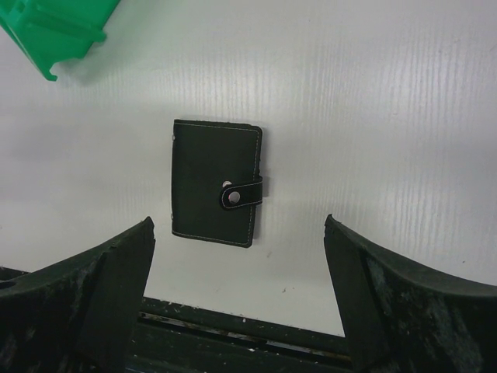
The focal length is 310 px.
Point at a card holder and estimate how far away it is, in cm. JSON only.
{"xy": [216, 184], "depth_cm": 26.2}
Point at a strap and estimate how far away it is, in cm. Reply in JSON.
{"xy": [237, 196], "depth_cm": 24.2}
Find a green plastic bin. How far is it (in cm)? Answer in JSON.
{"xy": [54, 31], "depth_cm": 23.3}
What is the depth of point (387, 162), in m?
0.233
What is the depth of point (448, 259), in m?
0.234
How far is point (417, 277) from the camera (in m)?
0.079
